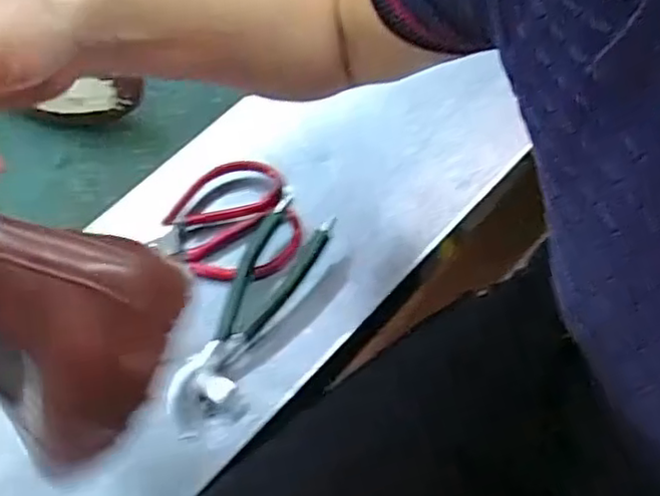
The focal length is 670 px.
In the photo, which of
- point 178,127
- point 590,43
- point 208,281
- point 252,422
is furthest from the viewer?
point 178,127

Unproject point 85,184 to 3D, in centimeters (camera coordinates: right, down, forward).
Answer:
(-23.0, -6.0, 63.0)

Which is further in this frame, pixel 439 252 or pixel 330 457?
pixel 439 252

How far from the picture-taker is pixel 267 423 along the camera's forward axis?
49.6 cm

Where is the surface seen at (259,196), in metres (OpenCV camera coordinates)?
(-0.063, -0.046, 0.591)

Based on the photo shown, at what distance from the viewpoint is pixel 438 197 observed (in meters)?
0.567

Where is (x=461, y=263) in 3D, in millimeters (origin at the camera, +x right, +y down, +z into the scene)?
(112, 13, 567)

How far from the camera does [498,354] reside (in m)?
0.554

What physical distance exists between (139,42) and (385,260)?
0.285 metres

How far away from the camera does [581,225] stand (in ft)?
0.925

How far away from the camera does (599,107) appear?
255 millimetres

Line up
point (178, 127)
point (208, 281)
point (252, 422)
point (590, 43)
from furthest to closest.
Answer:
point (178, 127) > point (208, 281) > point (252, 422) > point (590, 43)

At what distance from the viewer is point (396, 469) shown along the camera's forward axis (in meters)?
0.502

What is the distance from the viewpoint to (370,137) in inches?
23.89

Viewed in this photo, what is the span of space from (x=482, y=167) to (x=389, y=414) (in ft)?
0.736

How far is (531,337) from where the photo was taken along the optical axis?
0.560 metres

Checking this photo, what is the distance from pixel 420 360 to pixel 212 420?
0.176 m

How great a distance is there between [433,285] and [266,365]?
15.7cm

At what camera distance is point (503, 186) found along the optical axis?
57.3 centimetres

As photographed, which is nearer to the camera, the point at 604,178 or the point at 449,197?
the point at 604,178

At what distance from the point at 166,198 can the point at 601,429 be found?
395 millimetres

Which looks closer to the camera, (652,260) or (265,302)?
(652,260)

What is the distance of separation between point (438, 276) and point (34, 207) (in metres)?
0.369
